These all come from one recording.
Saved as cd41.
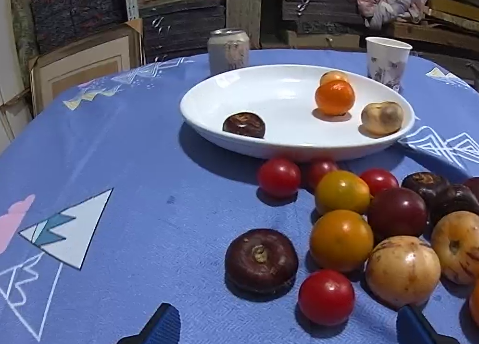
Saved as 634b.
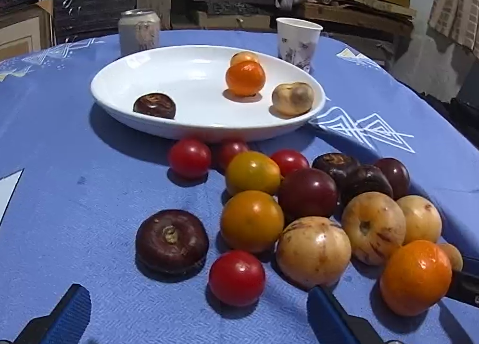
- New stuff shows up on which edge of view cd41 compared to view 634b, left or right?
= left
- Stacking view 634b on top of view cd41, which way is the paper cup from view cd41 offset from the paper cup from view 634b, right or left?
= right
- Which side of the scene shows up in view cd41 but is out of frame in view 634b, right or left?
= left
